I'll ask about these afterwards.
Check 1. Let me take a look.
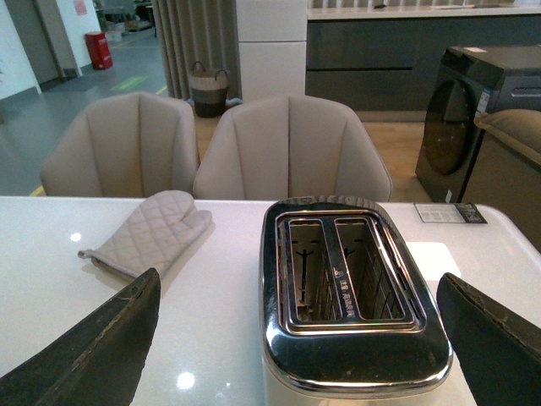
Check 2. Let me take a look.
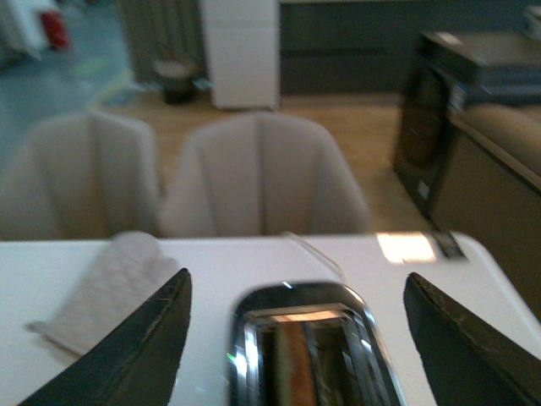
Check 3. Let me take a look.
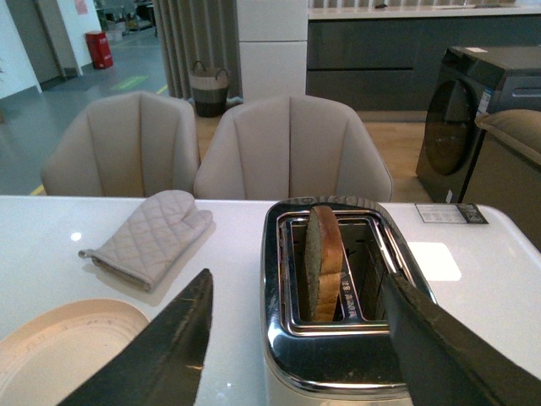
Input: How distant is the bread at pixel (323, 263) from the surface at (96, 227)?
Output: About 57 centimeters, straight-line.
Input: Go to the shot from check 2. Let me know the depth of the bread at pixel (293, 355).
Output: 33 centimeters, roughly.
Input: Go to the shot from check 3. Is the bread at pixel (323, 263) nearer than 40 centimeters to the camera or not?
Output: yes
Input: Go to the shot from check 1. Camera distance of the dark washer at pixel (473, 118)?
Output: That's 164 centimeters.
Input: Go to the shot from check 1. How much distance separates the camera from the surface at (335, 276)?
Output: Roughly 32 centimeters from the viewpoint.
